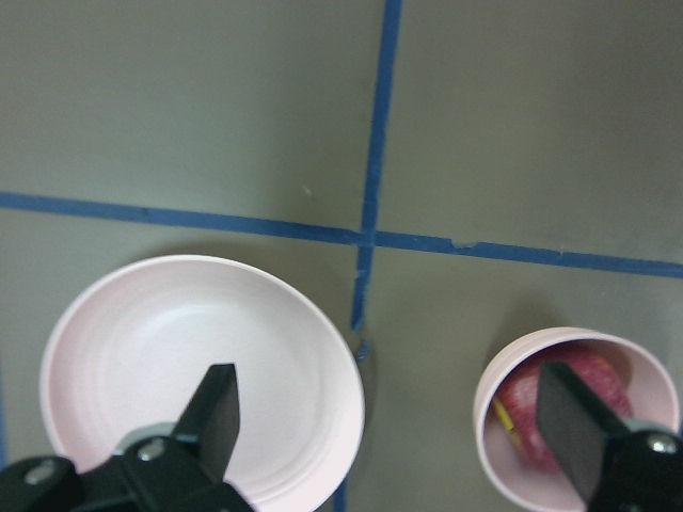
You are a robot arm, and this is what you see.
Between the surface at (x=327, y=123) and the surface at (x=175, y=324), the distance is 16.2 centimetres.
In the real scene, the surface at (x=423, y=356) and the surface at (x=205, y=115) are separated by 20.9 centimetres, point to point.
The camera is separated from the surface at (x=423, y=356) by 33.9 centimetres.
